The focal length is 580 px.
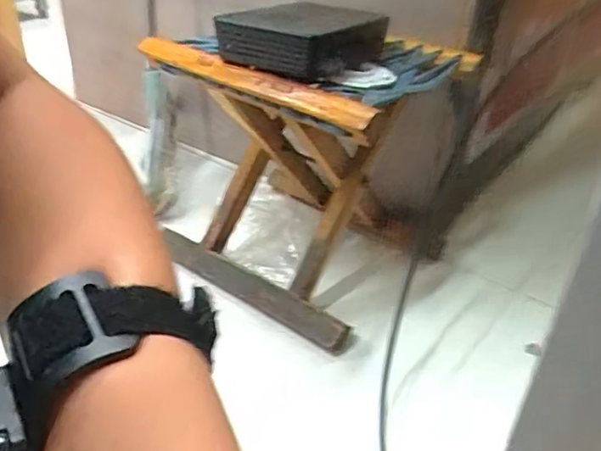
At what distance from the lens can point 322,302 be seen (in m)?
0.640

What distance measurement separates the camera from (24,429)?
0.162 m

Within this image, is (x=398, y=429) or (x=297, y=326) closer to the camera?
(x=398, y=429)

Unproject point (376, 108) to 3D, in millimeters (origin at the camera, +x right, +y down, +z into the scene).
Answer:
(59, -91, 446)

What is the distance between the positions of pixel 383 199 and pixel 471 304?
0.534 feet

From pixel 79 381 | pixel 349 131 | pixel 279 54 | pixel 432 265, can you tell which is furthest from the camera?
pixel 432 265

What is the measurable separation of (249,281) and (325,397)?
5.68 inches

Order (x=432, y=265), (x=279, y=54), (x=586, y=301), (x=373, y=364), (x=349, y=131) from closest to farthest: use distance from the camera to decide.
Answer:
(x=586, y=301) < (x=349, y=131) < (x=279, y=54) < (x=373, y=364) < (x=432, y=265)

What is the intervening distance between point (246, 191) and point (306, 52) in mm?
241

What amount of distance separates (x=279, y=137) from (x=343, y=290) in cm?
18.7

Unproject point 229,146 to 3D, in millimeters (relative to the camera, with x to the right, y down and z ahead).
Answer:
(-107, -120, 870)

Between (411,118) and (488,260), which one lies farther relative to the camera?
(488,260)

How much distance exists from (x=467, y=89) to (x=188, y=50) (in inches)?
11.66

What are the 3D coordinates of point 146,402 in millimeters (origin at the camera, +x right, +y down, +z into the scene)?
(-41, 47, 154)

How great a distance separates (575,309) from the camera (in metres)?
0.198

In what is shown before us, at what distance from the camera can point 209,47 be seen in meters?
0.548

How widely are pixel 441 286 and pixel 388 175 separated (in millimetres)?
146

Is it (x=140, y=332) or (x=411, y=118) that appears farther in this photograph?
(x=411, y=118)

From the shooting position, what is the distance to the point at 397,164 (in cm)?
67.8

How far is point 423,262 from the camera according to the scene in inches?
27.83

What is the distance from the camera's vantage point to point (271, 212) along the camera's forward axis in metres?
0.765

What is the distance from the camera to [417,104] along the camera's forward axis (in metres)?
0.592

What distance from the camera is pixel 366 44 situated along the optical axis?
1.884 ft
